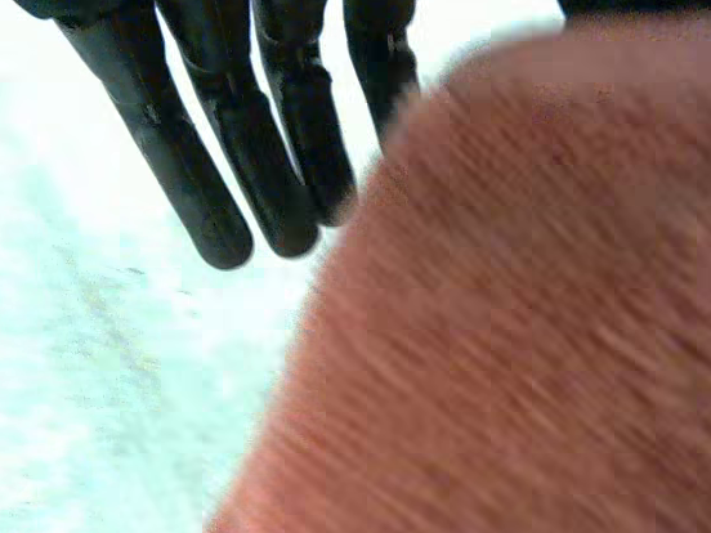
Of the point at (1,290) and the point at (267,323), the camera is closer to the point at (1,290).
The range from the camera to the point at (25,88) is 60 centimetres.
As for the point at (459,9) and the point at (54,48), the farther away is the point at (459,9).
The camera is separated from the point at (110,433) by 54 centimetres.
The camera is separated from the point at (138,188) by 63 centimetres.
